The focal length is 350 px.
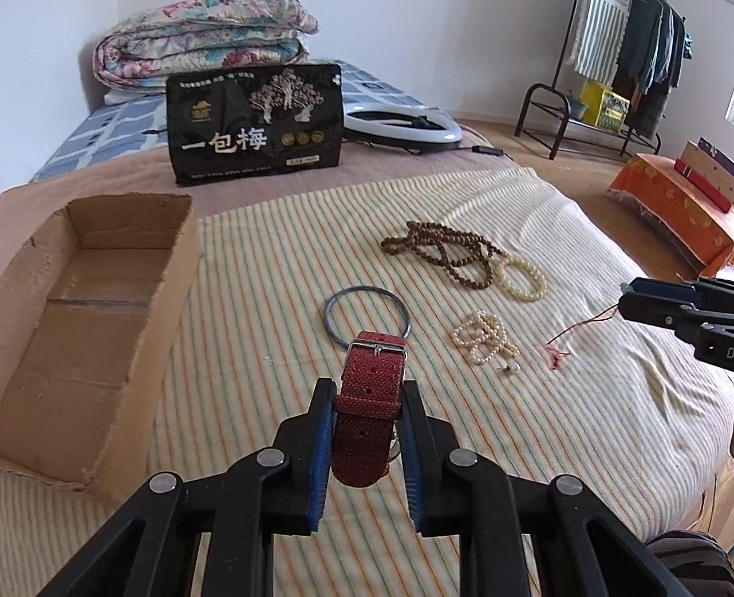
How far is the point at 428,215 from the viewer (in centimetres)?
40.6

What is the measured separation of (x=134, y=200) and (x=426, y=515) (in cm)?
34.2

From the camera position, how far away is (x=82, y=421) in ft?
0.58

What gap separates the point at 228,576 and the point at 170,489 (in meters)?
0.03

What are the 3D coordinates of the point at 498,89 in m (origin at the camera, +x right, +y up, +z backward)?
(0.826, 1.307, -1.817)

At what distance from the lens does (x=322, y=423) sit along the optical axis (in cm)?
9.0

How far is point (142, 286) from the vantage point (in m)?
0.27

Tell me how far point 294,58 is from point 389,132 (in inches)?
30.20

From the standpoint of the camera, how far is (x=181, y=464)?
18.3 cm

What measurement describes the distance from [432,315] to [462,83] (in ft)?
6.49

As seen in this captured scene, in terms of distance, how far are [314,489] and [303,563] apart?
139 mm

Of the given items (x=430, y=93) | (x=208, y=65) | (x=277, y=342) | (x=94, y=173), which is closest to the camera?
(x=277, y=342)

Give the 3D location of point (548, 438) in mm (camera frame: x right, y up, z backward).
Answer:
(136, -104, -226)

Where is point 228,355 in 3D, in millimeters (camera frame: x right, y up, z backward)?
(-102, -42, -244)

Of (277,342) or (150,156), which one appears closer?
(277,342)

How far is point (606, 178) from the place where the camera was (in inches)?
66.59

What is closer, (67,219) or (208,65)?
(67,219)

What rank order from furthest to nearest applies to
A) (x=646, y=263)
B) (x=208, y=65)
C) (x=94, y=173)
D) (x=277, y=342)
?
(x=646, y=263) → (x=208, y=65) → (x=94, y=173) → (x=277, y=342)

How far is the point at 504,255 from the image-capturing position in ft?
1.19

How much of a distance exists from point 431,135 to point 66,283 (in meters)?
0.55

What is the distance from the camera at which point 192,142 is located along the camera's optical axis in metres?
0.38

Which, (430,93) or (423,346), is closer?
(423,346)

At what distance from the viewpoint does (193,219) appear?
0.27 metres
